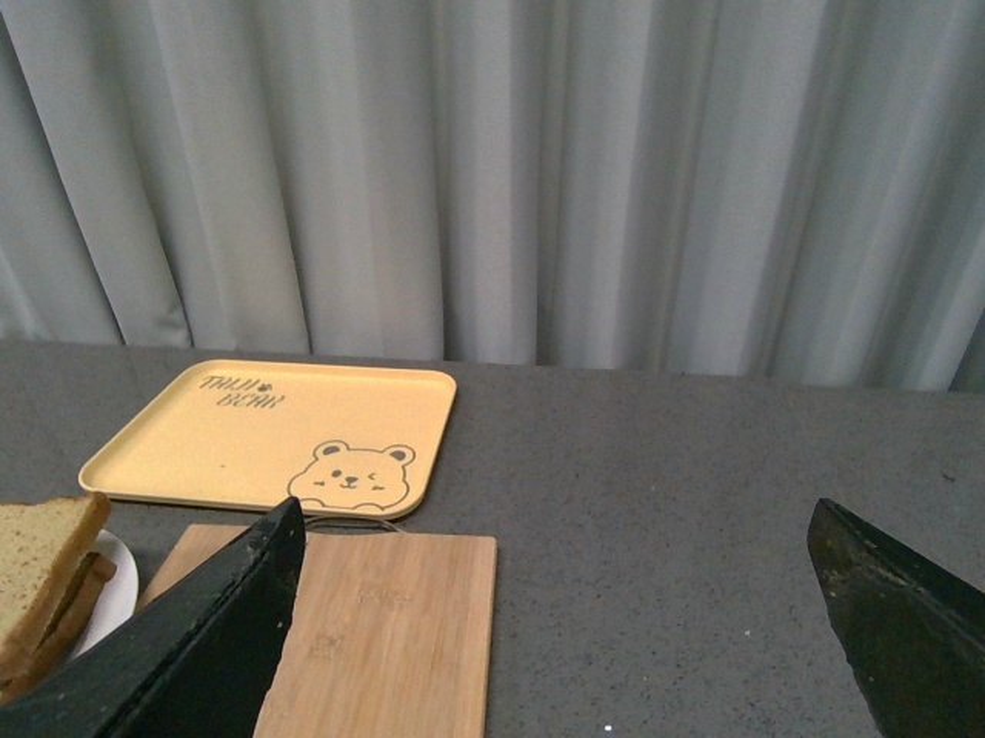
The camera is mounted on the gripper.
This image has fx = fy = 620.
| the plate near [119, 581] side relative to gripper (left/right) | Left |
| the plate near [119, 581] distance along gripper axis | 0.210m |
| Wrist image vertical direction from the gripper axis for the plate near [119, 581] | Down |
